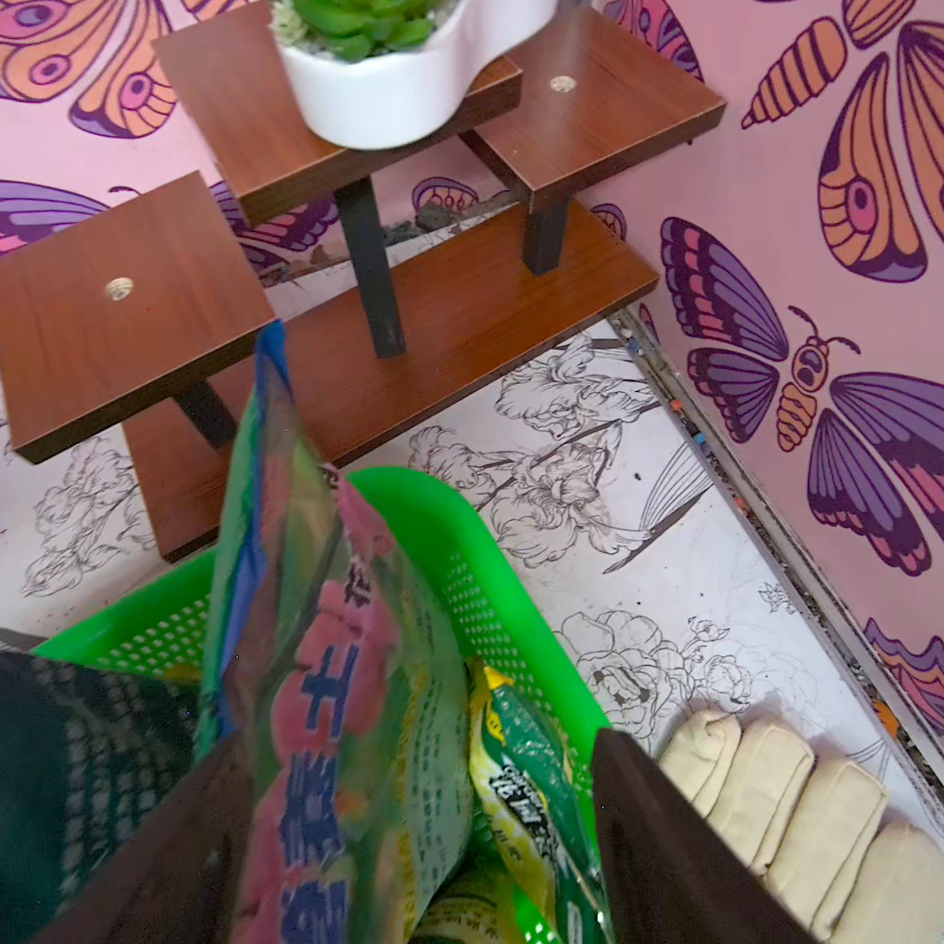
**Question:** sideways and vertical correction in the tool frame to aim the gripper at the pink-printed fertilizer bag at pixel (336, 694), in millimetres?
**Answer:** It's 29mm to the left and 51mm down.

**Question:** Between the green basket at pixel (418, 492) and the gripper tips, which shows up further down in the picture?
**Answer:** The gripper tips are further down in the picture.

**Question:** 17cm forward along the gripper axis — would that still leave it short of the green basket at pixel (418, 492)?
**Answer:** Yes

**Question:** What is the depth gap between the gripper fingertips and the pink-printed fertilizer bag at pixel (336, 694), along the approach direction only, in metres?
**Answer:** Looks like 0.059m.

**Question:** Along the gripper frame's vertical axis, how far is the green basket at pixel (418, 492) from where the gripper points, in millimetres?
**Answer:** You'd move 66mm down.

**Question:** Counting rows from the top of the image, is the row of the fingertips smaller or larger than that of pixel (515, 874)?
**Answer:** The row number is smaller for the fingertips.

